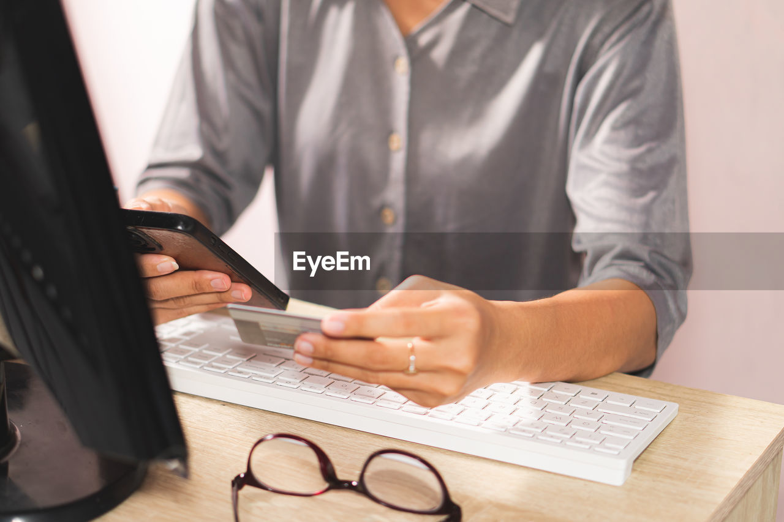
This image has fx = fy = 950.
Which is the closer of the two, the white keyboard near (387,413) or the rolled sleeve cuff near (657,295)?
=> That would be the white keyboard.
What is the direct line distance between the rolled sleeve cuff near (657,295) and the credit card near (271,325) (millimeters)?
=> Approximately 302mm.
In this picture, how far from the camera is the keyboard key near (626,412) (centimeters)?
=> That's 52.7cm.
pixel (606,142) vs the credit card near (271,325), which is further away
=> The more distant is pixel (606,142).
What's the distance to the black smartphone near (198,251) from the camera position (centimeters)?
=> I'd estimate 53.0cm.
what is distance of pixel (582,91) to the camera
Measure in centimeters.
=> Its depth is about 83.5cm.
